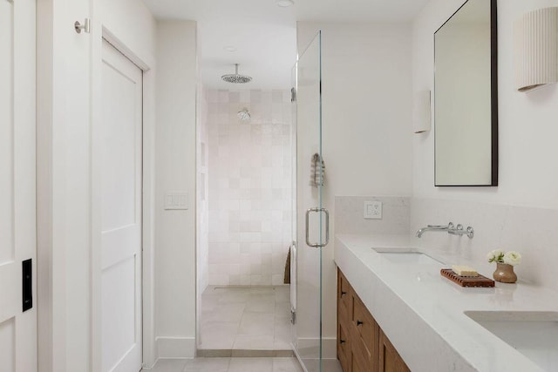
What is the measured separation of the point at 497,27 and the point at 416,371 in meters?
1.50

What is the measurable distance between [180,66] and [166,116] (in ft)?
1.20

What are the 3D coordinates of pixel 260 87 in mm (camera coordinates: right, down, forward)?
(-225, -1181, 4578)

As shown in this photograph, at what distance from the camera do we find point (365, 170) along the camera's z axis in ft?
9.01

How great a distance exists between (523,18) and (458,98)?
635mm

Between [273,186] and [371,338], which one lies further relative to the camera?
[273,186]

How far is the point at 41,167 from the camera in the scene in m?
1.43

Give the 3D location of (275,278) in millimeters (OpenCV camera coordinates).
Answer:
(-37, 1126, 4652)

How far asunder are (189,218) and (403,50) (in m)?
1.95

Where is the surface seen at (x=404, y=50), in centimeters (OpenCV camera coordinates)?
(91, -98, 275)

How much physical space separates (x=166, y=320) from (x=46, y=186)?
1580mm

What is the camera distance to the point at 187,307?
270 cm

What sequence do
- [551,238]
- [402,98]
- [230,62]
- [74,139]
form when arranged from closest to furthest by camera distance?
[551,238]
[74,139]
[402,98]
[230,62]

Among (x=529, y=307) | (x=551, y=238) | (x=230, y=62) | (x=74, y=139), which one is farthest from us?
(x=230, y=62)

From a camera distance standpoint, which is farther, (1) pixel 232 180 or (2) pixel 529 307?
(1) pixel 232 180

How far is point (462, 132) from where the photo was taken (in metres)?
1.97

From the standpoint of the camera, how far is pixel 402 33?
2.75 m

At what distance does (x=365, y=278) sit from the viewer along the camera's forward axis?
1.63 meters

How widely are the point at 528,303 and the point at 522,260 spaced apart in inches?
14.8

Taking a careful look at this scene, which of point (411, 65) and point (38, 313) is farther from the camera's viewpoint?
point (411, 65)

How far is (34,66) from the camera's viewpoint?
1.42m

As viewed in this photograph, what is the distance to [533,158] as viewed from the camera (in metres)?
1.46

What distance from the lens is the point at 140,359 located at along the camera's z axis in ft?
8.35
